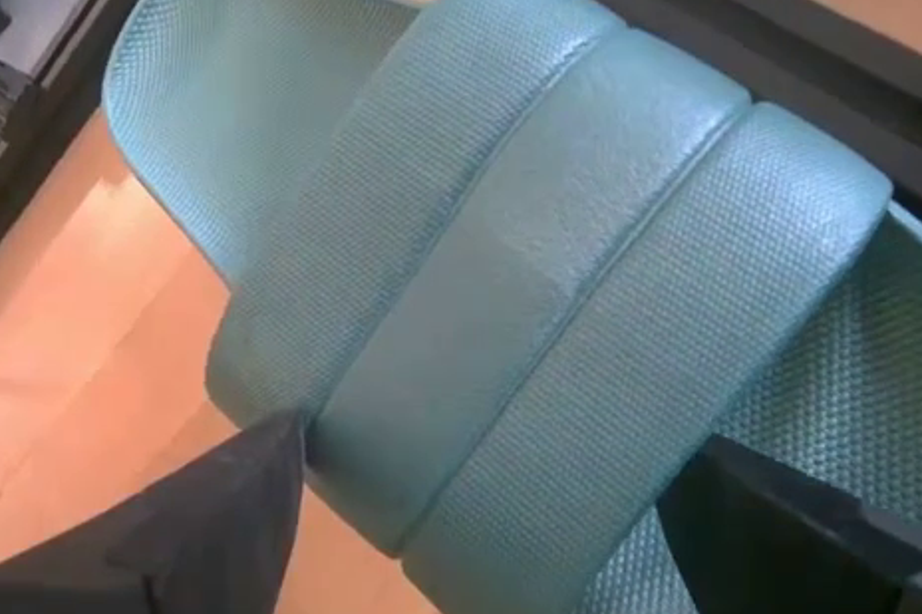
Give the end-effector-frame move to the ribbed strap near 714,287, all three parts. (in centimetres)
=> 2.8 centimetres right, 3.0 centimetres up and 1.4 centimetres back, relative to the hand.
